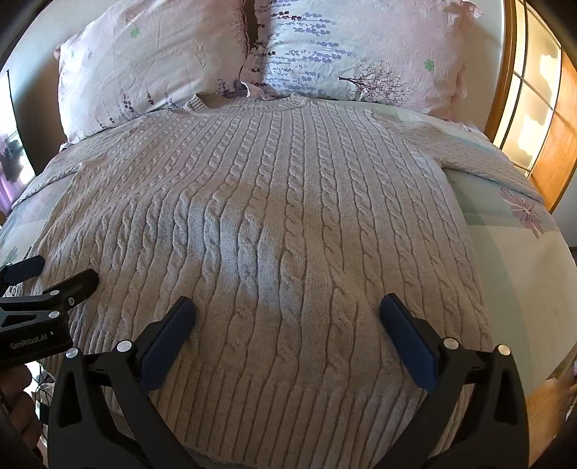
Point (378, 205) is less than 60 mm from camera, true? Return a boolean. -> False
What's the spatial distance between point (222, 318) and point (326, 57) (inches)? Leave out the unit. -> 15.6
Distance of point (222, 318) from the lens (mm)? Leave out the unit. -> 97
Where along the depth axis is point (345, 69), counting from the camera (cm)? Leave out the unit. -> 29.1
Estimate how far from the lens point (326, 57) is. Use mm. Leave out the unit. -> 282
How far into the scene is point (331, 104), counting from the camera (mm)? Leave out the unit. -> 314
